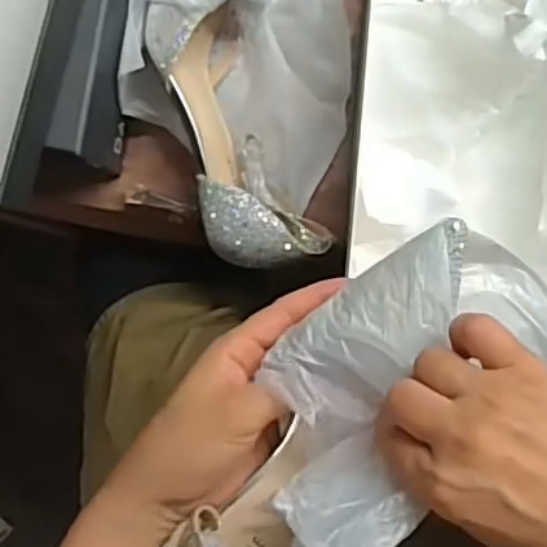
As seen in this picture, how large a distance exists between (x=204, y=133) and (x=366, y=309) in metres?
0.19

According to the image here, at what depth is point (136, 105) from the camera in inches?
20.87

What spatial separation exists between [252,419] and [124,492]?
2.77 inches

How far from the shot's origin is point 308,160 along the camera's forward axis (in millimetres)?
528

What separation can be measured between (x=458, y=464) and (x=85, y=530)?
0.19 m

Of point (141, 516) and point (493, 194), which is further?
point (493, 194)

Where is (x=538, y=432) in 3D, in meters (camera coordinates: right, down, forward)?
(0.109, 0.066, 0.291)

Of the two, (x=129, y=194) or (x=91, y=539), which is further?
(x=129, y=194)

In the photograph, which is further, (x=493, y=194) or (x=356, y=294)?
(x=493, y=194)

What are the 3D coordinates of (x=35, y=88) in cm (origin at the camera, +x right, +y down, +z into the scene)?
(-12.4, -9.9, 42.3)

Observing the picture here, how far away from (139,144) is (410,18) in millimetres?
209

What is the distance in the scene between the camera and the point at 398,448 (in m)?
0.33

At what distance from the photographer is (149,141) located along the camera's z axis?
54.5 centimetres

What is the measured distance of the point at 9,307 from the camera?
1.35 meters

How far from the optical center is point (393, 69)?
50.8 cm

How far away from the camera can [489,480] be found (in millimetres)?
290

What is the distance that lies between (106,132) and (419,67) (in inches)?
8.30

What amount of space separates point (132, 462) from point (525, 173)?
31.4 centimetres

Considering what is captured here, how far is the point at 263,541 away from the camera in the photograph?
378 millimetres

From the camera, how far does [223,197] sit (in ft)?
1.60

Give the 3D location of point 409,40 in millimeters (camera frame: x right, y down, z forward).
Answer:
(93, -158, 497)
